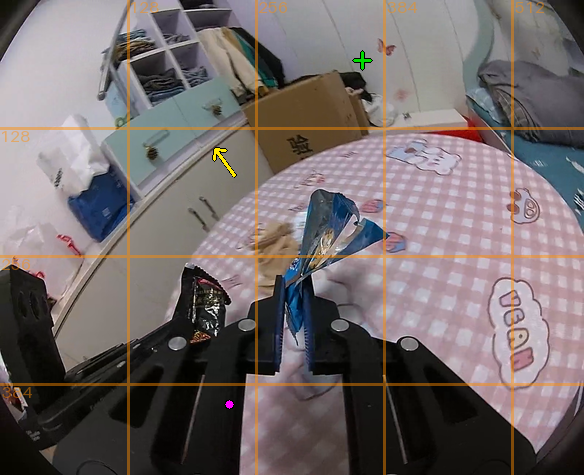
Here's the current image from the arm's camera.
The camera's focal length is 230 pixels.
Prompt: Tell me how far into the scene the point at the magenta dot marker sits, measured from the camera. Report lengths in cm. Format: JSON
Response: {"result_cm": 4.4}

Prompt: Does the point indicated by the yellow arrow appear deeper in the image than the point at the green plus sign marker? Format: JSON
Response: {"result": false}

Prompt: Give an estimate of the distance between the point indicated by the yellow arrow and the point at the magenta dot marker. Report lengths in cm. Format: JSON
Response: {"result_cm": 101.0}

